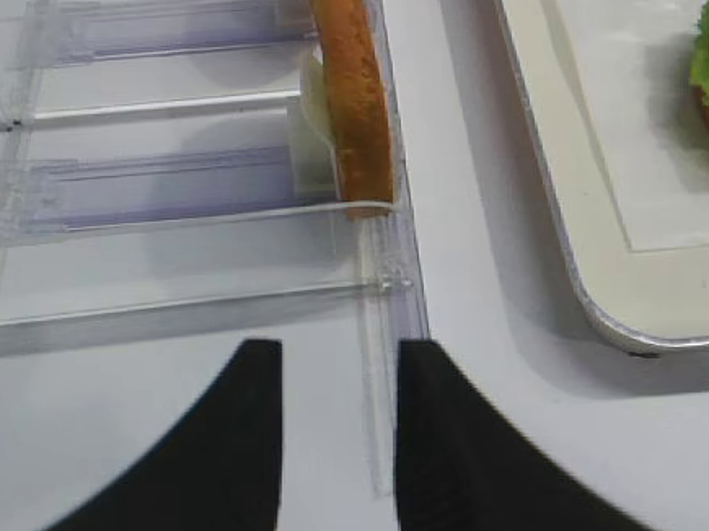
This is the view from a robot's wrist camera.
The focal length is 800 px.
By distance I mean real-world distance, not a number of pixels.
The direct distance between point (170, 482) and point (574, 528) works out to 1.5 inches.
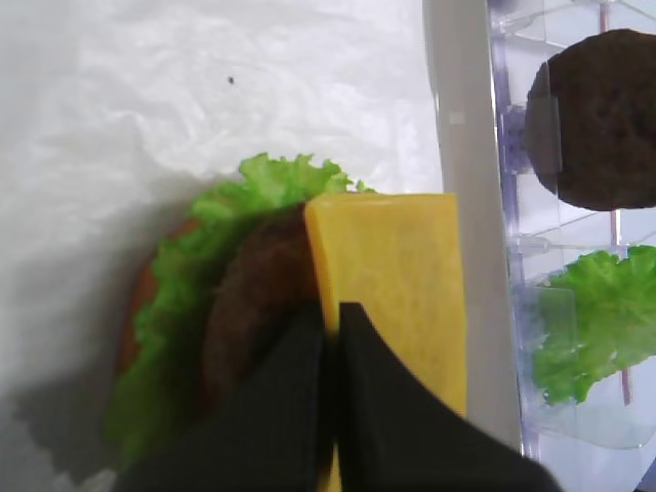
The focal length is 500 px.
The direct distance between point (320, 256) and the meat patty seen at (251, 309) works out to 0.8 inches.
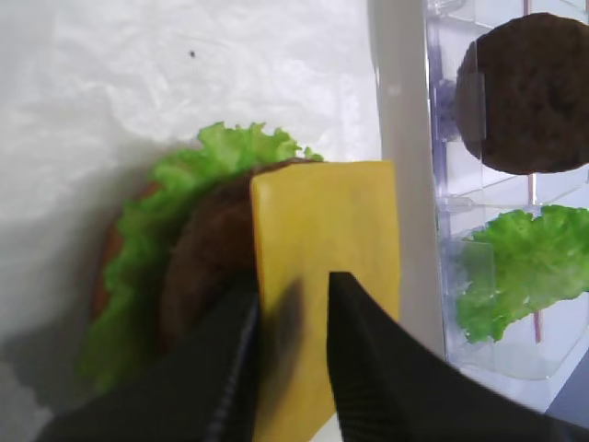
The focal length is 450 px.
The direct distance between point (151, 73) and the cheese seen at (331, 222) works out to 3.1 inches.
